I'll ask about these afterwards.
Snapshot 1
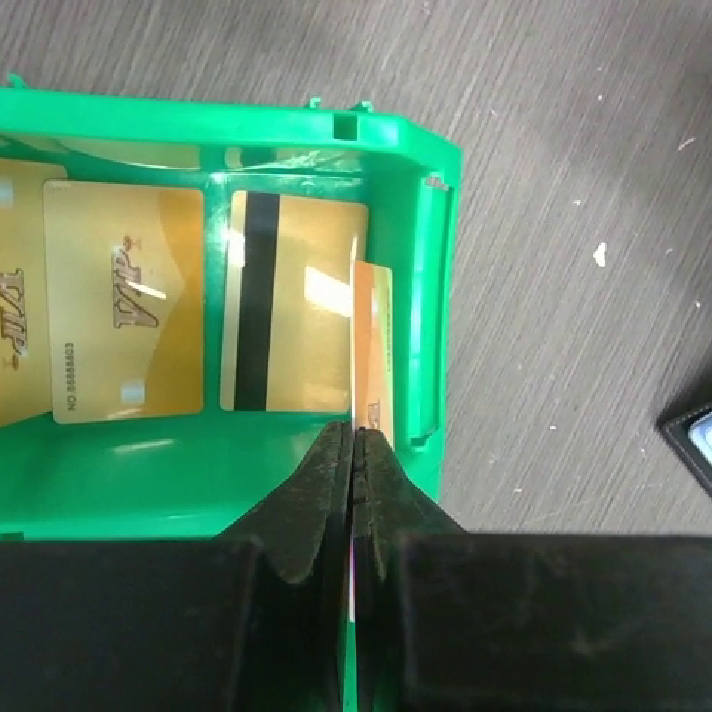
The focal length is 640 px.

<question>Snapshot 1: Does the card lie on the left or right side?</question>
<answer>Left.</answer>
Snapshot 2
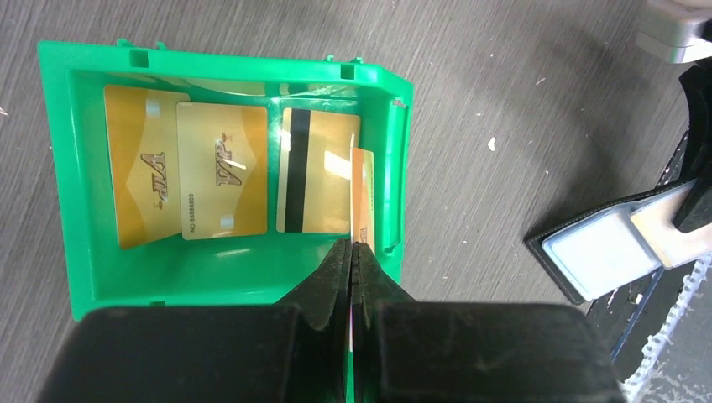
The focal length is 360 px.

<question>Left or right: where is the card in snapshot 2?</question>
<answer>Left.</answer>
